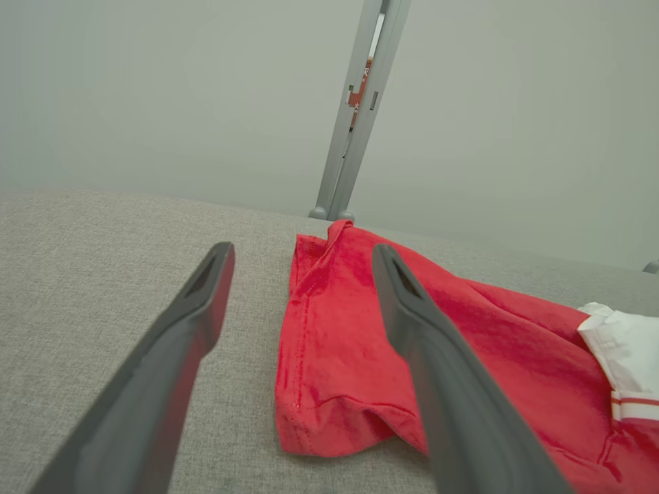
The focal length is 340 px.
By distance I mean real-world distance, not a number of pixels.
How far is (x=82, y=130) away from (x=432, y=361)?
75.8cm

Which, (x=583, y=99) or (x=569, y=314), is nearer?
(x=569, y=314)

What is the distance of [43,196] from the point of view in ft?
1.092

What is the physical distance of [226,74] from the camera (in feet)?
1.904

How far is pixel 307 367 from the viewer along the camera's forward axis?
0.201 m

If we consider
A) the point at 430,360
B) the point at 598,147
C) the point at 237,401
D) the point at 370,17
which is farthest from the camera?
the point at 598,147

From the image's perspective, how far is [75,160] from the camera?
0.611 metres

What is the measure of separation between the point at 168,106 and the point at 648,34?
0.942 meters

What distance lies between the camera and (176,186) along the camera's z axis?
0.679 meters

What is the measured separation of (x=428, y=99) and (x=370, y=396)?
0.634 metres

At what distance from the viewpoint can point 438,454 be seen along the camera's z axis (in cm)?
6.6

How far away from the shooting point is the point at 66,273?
0.787 ft

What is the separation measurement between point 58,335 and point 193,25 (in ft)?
1.811

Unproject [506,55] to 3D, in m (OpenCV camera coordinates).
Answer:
(0.332, -0.362, 0.646)

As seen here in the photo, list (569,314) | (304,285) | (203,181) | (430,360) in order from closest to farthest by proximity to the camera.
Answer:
(430,360), (304,285), (569,314), (203,181)

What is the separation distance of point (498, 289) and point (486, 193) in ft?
1.911

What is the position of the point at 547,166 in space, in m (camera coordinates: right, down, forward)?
(0.492, -0.184, 0.798)

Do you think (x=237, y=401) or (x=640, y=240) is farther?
(x=640, y=240)

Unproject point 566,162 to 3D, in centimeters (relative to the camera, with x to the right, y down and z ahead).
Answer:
(53.6, -19.2, 80.1)

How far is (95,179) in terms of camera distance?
64.0 centimetres

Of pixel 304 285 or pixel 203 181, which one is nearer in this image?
pixel 304 285

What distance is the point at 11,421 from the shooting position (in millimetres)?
150

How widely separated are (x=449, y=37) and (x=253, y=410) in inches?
27.01
